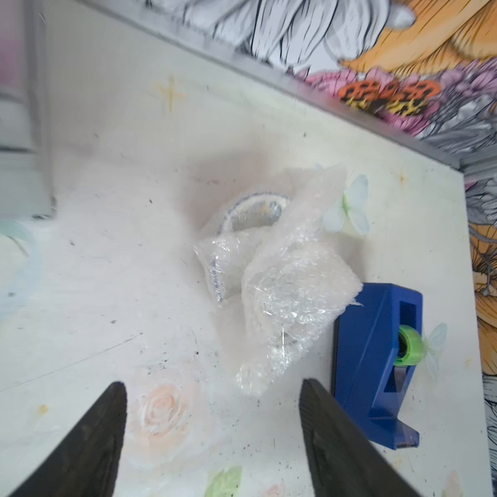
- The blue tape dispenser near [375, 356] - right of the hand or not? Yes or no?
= Yes.
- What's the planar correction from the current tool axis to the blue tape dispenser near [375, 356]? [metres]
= 0.157 to the right and 0.133 down
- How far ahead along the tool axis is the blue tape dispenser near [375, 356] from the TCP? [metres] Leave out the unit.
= 0.136
